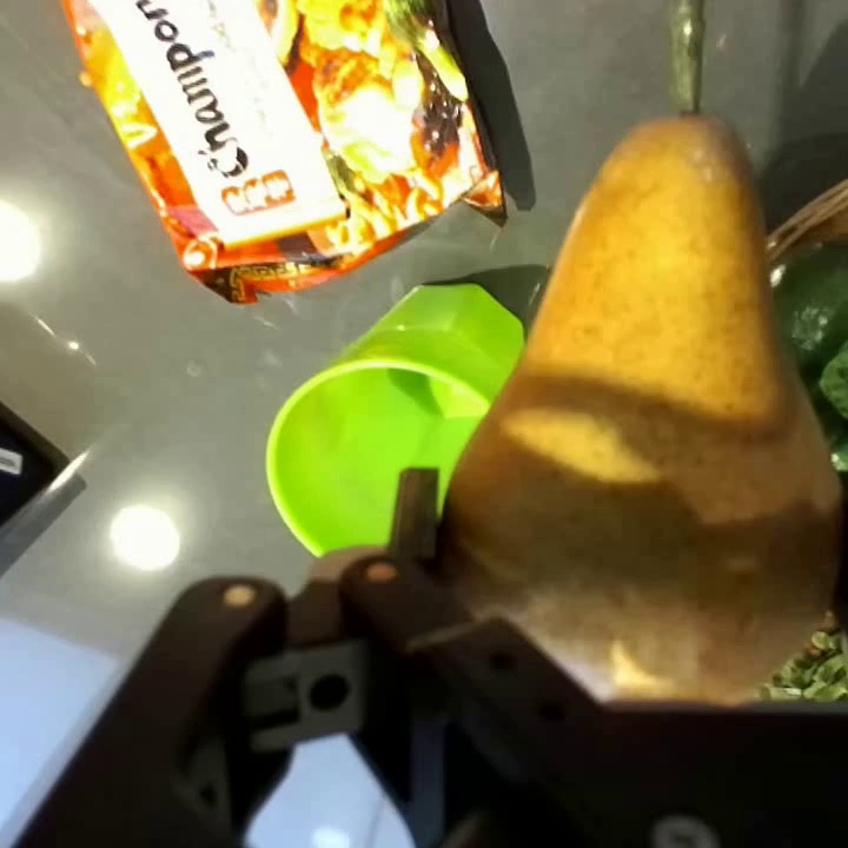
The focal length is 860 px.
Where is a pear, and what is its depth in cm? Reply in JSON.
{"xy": [646, 498], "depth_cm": 12.7}
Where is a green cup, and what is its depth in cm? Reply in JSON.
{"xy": [384, 413], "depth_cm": 36.8}
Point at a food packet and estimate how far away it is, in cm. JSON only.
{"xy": [290, 110], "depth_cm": 30.8}
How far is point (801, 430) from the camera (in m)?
0.136
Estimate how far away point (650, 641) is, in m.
0.127
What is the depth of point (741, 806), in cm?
7.5
